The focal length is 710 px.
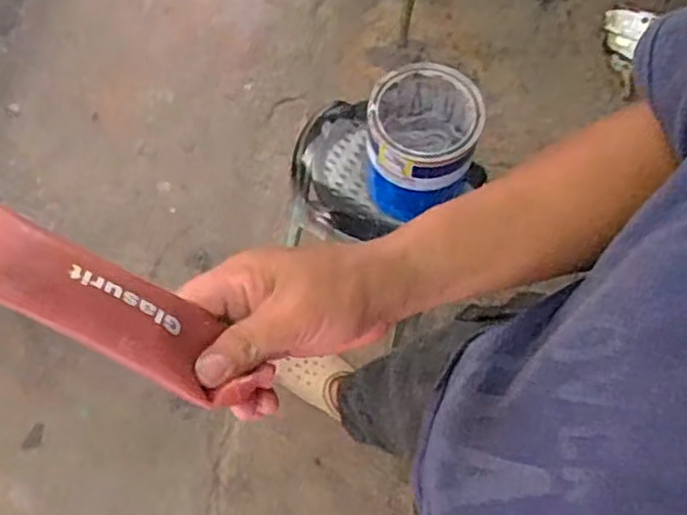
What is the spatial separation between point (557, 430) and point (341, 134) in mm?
899

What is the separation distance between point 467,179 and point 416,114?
136 millimetres

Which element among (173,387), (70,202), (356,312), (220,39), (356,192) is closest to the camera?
(173,387)

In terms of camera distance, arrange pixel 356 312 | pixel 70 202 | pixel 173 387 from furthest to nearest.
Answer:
pixel 70 202, pixel 356 312, pixel 173 387

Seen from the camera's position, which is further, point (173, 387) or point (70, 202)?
point (70, 202)

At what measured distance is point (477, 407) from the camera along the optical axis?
17.18 inches

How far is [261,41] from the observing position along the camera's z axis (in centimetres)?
183.5

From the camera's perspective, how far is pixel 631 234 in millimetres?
368

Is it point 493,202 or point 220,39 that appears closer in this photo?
point 493,202

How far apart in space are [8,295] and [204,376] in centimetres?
9.9

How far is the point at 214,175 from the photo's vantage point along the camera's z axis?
66.53 inches

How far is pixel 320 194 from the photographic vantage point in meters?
1.192

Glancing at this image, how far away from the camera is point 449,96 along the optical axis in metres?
1.099

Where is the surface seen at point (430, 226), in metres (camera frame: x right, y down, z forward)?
(0.050, -0.018, 0.415)

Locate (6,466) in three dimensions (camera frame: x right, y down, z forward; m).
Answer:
(-0.670, 0.415, 1.403)

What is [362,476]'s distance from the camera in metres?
1.432

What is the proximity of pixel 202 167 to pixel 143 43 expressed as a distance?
0.412m

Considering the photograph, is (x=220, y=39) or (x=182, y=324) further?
(x=220, y=39)

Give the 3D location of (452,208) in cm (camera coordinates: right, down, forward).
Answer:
(6.4, -2.9, 42.0)

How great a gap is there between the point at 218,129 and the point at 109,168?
275mm

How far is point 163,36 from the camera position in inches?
72.31

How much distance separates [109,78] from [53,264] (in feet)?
5.242

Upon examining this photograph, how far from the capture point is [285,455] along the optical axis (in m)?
1.426
